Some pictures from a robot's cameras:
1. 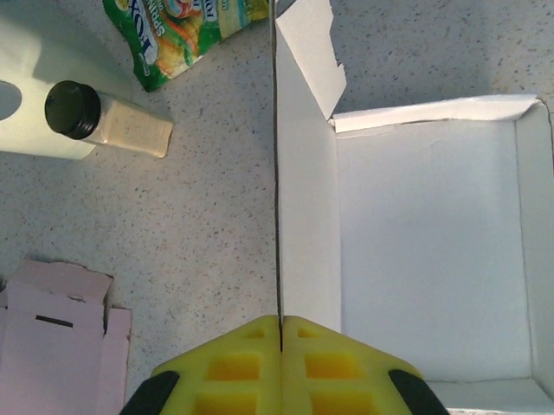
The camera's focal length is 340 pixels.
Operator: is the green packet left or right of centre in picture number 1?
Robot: Left.
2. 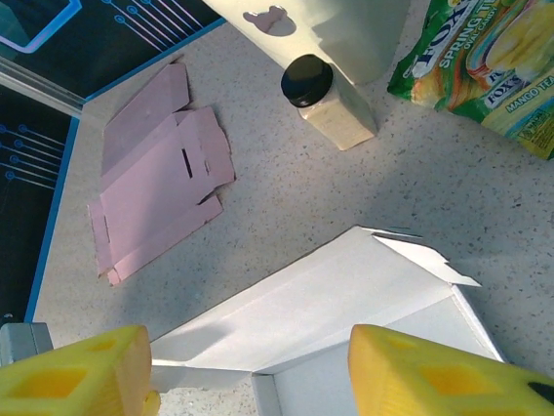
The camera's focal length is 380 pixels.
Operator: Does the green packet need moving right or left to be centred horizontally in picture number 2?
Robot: Left.
